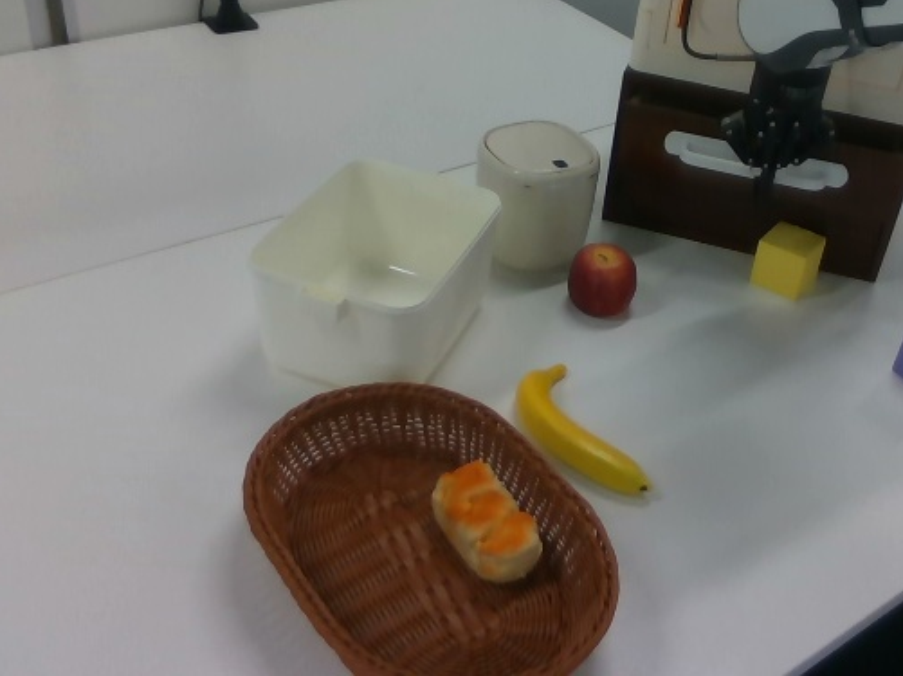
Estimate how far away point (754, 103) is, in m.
1.13
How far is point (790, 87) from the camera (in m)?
1.08
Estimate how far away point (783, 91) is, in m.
1.09
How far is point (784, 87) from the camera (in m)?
1.09
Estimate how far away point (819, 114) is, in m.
1.14
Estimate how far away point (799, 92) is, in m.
1.09
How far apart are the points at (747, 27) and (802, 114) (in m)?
0.23
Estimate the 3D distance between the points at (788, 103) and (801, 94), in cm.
1.5
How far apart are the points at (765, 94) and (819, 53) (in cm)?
18.7
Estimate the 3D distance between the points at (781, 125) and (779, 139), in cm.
2.0
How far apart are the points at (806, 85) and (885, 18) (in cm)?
27.0
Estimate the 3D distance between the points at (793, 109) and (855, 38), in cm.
25.5
